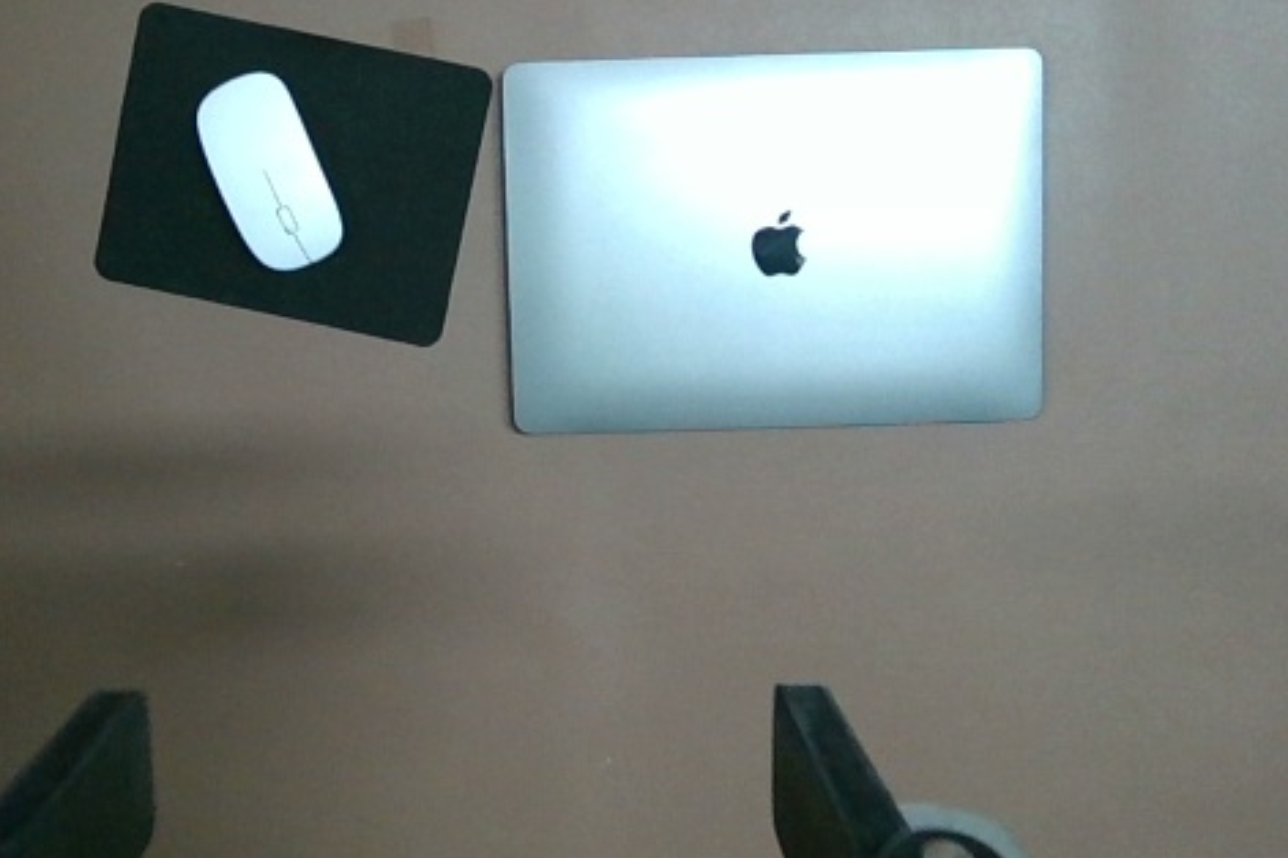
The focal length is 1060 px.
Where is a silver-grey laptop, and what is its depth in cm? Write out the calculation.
Location: (758, 241)
Edges: (506, 249), (1039, 233)
Size in the image = √((1039 − 506)² + (249 − 233)²) = 533 px
Real size ≈ 30.2 cm
Distance from the camera = focal length × real size ÷ size in the image = 1060 × 30.2 ÷ 533 = 60.1 cm
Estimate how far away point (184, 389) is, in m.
0.620
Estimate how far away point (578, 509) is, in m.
0.620
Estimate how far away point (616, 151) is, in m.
0.599
